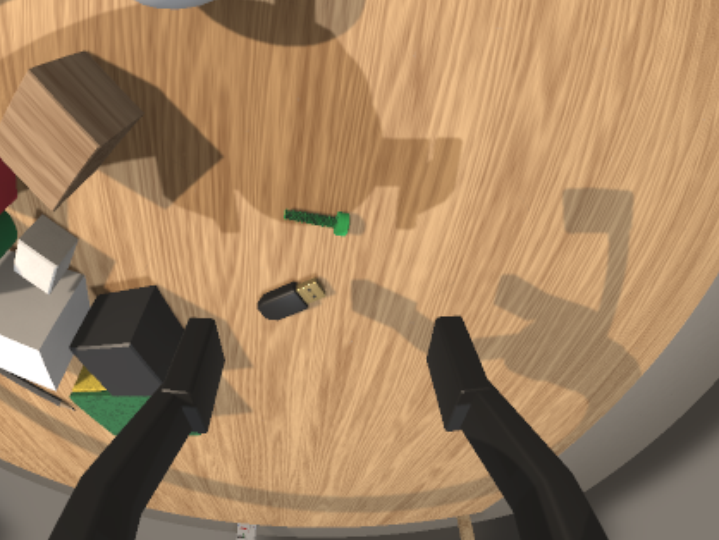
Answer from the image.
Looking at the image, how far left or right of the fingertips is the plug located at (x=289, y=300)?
Estimate: 0.7 inches to the left.
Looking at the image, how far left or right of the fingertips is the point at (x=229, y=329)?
Estimate: 2.4 inches to the left.
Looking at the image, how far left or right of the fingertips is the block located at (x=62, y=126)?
Estimate: 3.7 inches to the left.
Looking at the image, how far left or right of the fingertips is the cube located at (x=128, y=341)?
Estimate: 3.9 inches to the left.
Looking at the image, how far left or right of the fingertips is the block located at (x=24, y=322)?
Estimate: 6.5 inches to the left.
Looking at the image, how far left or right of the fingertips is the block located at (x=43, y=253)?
Estimate: 5.9 inches to the left.
